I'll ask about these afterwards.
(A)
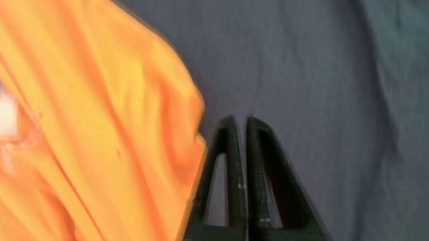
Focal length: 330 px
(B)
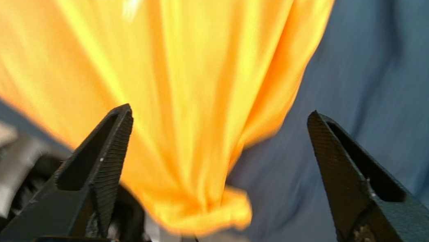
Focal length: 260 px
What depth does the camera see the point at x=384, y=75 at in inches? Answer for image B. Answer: 9.0 inches
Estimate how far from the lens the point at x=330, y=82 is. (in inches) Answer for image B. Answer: 9.3 inches
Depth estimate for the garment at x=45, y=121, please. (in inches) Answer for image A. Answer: 9.2 inches
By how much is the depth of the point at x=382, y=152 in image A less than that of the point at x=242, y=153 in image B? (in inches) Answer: 1.9 inches
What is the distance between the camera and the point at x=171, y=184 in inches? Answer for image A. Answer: 8.2 inches
